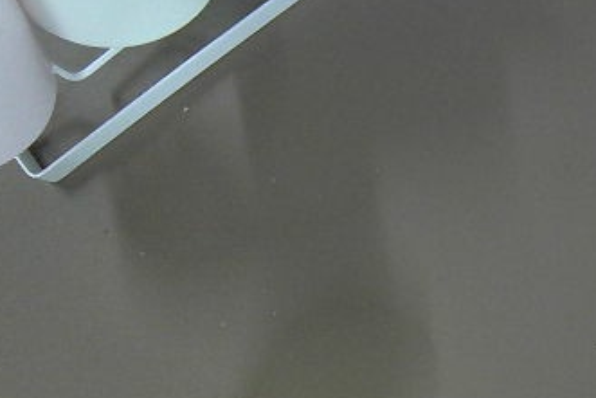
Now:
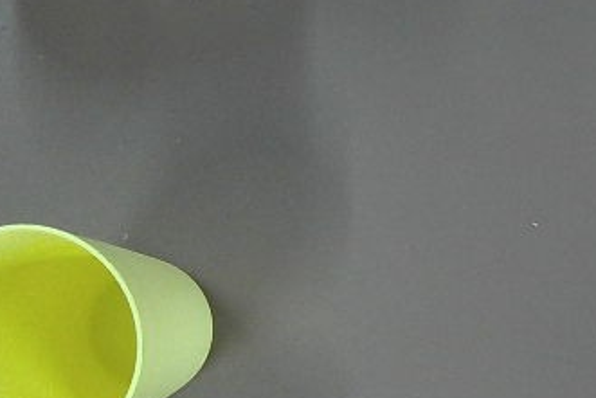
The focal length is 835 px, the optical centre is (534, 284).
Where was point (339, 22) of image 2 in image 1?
[405, 190]
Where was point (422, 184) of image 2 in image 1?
[497, 323]
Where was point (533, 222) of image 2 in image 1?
out of view
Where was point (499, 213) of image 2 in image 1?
[569, 340]
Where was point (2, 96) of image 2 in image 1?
[112, 293]
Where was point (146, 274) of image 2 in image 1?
out of view
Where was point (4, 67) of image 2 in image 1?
[110, 267]
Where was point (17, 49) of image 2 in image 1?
[120, 249]
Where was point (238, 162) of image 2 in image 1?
[331, 325]
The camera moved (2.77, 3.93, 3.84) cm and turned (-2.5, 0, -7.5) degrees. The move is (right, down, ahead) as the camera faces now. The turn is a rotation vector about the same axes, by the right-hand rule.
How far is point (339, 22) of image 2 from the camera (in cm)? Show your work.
Same point in image 1: (405, 190)
Lens distortion: small
Corrected for the turn = (405, 190) rotated by (2.5, 0, 7.5) degrees = (420, 137)
Shift in y = 137 − 22 = 115 px
Pixels from centre = 137 − 284 = -147 px
Depth = (focal length × move down − pixels from centre × move ahead) ÷ shift = (835 × 3.93 − (-147) × 3.84) ÷ 115 = (3281.55 − (-564.48)) ÷ 115 = 3846.03 ÷ 115 = 33.4 cm
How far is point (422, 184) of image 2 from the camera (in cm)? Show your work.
Same point in image 1: (497, 323)
Lens distortion: small
Corrected for the turn = (497, 323) rotated by (2.5, 0, 7.5) degrees = (495, 281)
Shift in y = 281 − 184 = 97 px
Pixels from centre = 281 − 284 = -3 px
Depth = (focal length × move down − pixels from centre × move ahead) ÷ shift = (835 × 3.93 − (-3) × 3.84) ÷ 97 = (3281.55 − (-11.52)) ÷ 97 = 3293.07 ÷ 97 = 33.9 cm
